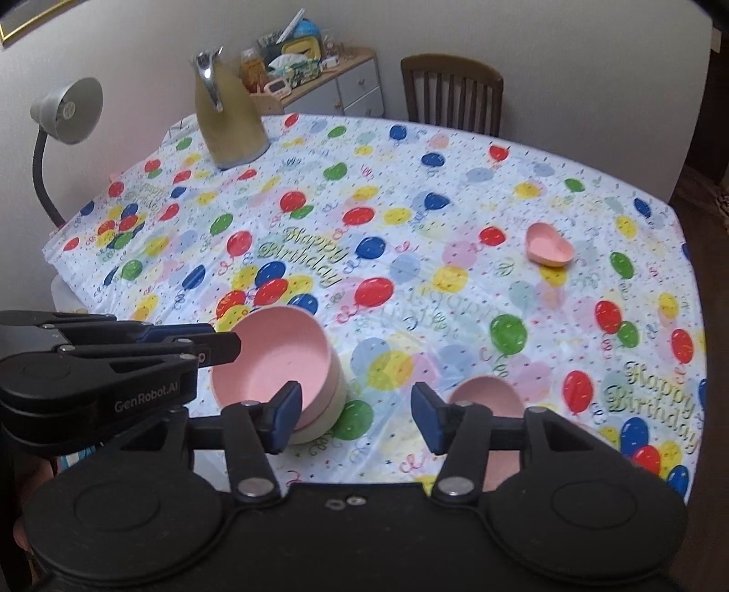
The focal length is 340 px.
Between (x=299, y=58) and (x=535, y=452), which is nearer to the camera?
(x=535, y=452)

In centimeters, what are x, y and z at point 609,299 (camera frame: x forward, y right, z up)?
(34.5, 32.0, 1.4)

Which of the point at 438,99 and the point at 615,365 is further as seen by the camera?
the point at 438,99

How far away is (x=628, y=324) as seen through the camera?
1.048ft

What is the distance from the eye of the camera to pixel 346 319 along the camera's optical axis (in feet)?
1.302

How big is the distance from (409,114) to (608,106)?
816mm

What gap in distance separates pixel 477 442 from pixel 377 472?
24.9 centimetres

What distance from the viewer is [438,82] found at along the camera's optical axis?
42.24 inches

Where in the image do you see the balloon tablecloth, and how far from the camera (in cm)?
[410, 219], 47.9 cm

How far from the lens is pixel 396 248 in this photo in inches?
17.63

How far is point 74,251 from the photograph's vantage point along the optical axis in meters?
0.546

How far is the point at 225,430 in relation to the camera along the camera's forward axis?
8.0cm

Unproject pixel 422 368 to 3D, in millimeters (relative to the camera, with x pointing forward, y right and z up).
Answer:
(345, 67, -61)

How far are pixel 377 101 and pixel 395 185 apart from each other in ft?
3.169

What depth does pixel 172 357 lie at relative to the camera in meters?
0.113

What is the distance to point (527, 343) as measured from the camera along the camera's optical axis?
0.337 meters

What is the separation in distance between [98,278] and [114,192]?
252 mm
